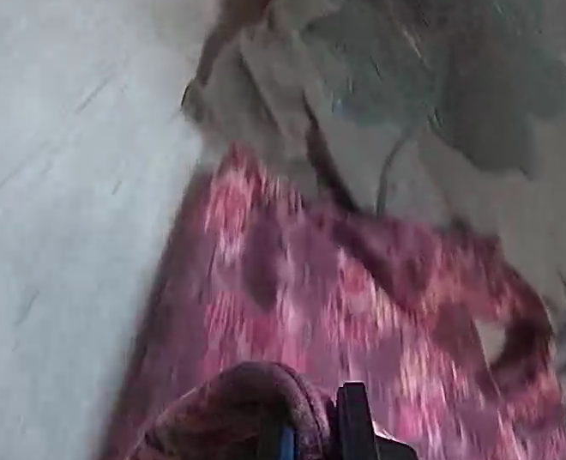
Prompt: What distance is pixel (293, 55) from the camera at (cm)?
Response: 24.1 centimetres

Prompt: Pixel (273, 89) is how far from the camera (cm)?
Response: 24.7 centimetres

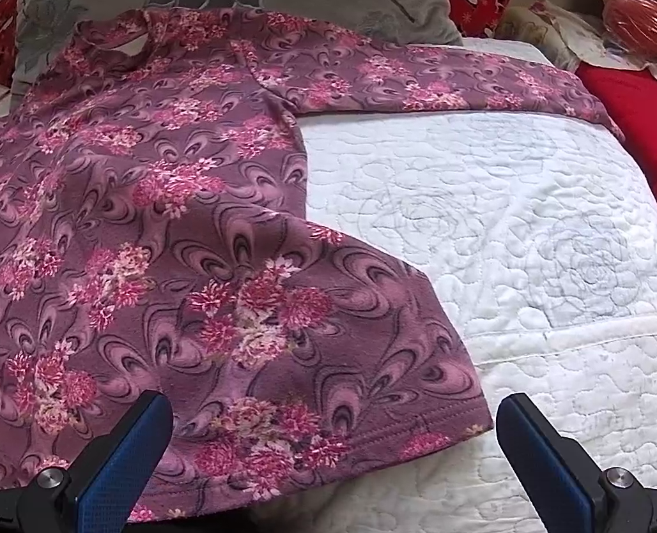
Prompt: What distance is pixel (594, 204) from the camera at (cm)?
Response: 26.4 centimetres

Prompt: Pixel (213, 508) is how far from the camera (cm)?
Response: 16.5 centimetres

